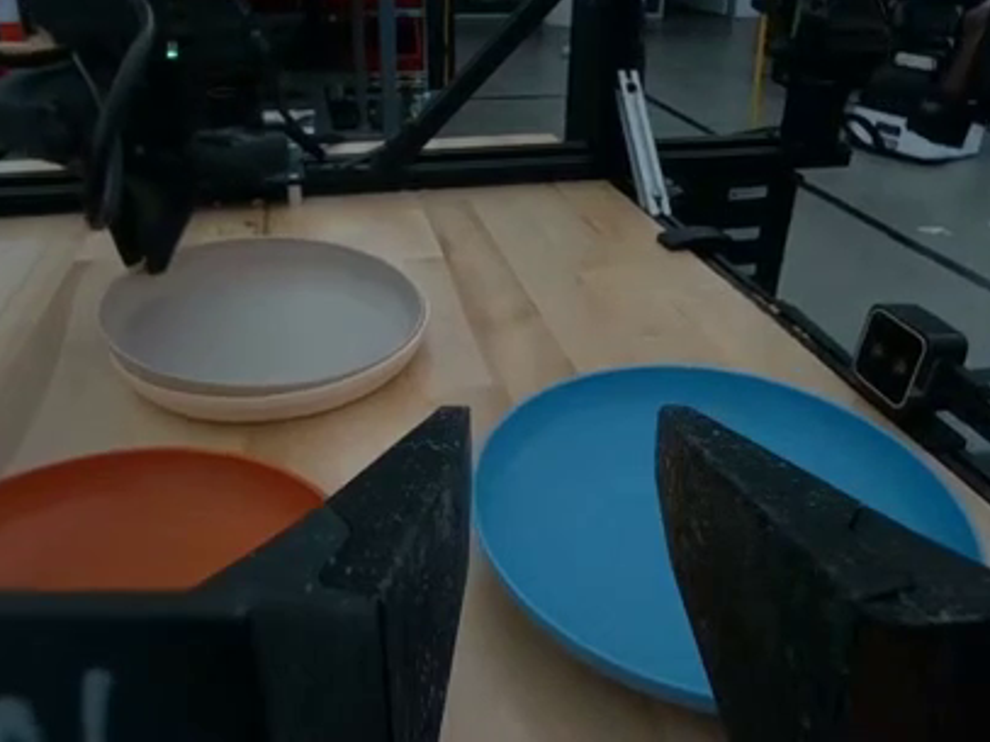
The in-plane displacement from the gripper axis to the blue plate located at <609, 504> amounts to 1 inch to the right and 6 inches down.
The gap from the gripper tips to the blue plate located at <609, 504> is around 10 inches.
